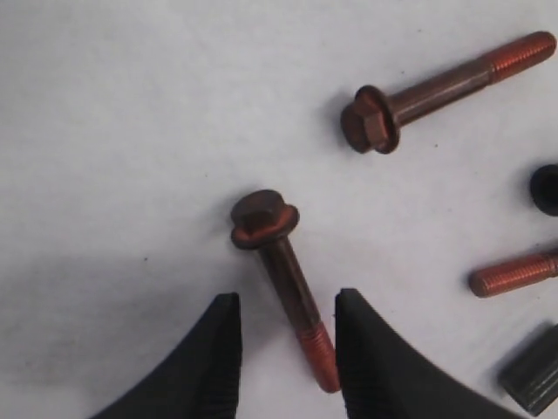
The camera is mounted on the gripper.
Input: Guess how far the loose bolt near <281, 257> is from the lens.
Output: 0.126 metres
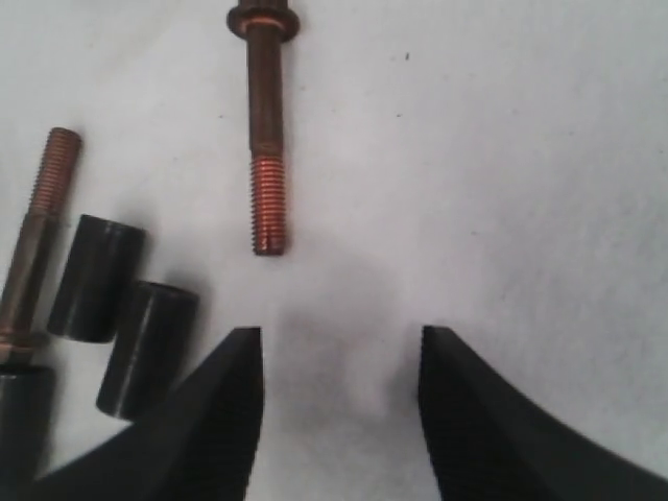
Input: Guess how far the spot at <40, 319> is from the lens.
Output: 0.162 metres
